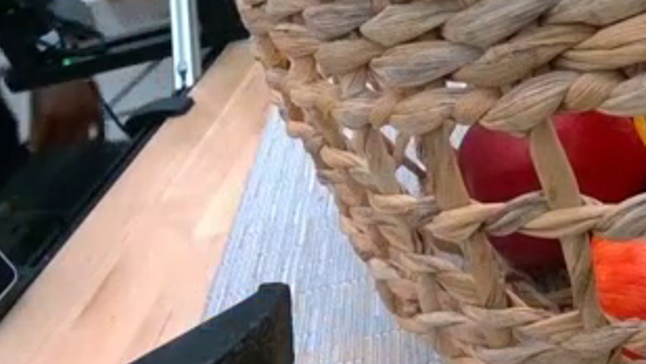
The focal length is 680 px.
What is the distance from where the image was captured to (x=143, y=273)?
42.9 cm

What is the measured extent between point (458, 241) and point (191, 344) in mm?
63

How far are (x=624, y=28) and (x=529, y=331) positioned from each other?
73 millimetres

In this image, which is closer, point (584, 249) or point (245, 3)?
point (584, 249)

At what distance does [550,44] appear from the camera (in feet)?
0.311

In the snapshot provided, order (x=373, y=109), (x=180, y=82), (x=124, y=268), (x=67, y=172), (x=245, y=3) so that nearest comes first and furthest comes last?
(x=373, y=109) → (x=245, y=3) → (x=124, y=268) → (x=67, y=172) → (x=180, y=82)

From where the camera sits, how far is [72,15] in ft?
2.967

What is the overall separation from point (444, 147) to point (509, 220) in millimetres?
18

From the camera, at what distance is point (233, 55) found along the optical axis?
74.3cm

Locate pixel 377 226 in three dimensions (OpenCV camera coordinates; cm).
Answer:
(1.3, 1.1, 16.2)

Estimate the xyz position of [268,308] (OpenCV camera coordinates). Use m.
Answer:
(-0.007, 0.018, 0.098)

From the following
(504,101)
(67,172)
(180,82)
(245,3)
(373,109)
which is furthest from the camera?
(180,82)

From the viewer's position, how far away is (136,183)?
0.542 m

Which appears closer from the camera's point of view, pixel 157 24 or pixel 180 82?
pixel 180 82

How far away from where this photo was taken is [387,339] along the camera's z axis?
29.9cm

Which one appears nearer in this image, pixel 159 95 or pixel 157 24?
pixel 159 95

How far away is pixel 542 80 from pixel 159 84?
67.7 centimetres

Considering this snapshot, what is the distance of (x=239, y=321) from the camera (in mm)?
94

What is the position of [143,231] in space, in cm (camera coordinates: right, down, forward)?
(-11.3, 3.2, 47.3)

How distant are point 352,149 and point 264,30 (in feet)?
0.105

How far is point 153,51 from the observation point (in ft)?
2.737

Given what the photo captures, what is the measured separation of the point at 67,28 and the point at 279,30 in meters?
0.811

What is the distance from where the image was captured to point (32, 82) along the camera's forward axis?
0.887 metres
